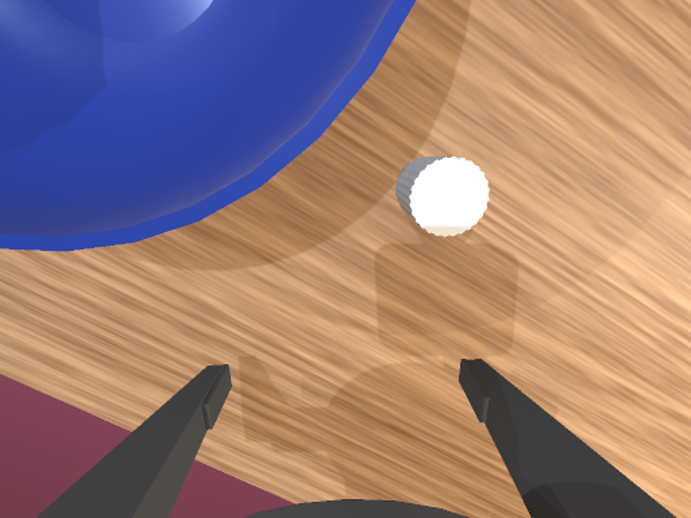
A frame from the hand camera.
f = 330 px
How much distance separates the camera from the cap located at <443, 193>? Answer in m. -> 0.079 metres.
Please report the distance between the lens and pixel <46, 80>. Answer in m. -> 0.089 metres.
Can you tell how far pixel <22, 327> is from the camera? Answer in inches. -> 4.8 inches.
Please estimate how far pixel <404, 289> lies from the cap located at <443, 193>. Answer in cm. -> 4.5 centimetres.
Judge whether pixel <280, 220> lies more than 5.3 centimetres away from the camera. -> Yes.
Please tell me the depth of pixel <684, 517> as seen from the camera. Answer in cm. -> 14.6 centimetres.
